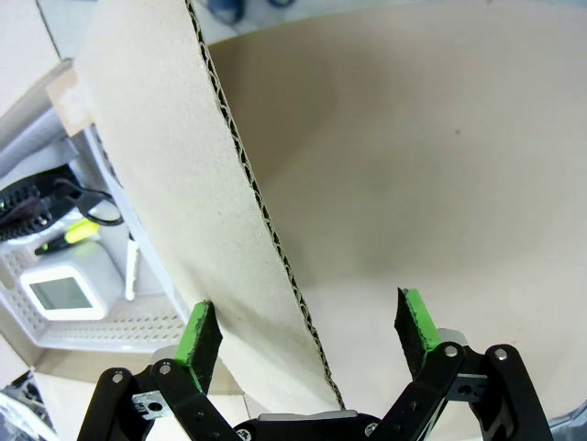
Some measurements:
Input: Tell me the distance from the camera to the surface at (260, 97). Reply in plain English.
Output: 22.4 cm or so.
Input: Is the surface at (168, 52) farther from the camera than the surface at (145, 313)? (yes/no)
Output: no
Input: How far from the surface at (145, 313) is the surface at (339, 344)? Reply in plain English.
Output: Estimated: 21.3 cm.
